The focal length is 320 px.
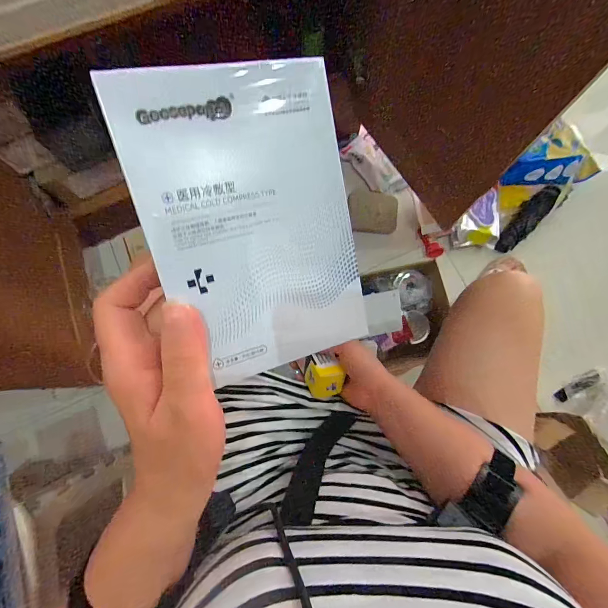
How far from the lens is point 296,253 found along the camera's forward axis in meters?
0.193

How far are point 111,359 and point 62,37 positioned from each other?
0.628 metres

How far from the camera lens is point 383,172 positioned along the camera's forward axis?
0.875 metres

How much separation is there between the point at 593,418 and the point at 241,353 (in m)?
0.948

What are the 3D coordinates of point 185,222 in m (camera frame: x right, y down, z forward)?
(-0.061, -0.042, 0.167)

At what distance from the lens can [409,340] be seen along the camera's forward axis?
74.7 centimetres

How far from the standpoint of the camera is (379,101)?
2.420ft

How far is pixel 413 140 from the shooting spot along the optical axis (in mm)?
719

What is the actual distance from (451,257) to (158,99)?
844mm

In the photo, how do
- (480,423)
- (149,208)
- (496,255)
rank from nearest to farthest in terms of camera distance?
(149,208), (480,423), (496,255)

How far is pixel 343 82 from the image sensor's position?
76.7 centimetres

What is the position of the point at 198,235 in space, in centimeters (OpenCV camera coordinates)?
(-5.5, -3.6, 17.0)

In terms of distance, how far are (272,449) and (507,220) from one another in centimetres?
85.7

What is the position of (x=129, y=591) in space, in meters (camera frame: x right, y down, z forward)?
(-0.107, 0.176, 0.198)

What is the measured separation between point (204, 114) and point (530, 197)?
932 millimetres

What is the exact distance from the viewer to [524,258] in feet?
4.007

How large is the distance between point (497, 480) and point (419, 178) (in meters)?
0.649

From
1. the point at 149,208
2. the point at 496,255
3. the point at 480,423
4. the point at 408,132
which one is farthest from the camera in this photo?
the point at 496,255

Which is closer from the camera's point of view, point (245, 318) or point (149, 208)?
point (149, 208)

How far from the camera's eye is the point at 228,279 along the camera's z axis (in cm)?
18.0

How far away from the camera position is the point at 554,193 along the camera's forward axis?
2.655 ft

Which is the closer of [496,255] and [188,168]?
[188,168]

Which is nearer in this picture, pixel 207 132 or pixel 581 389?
pixel 207 132
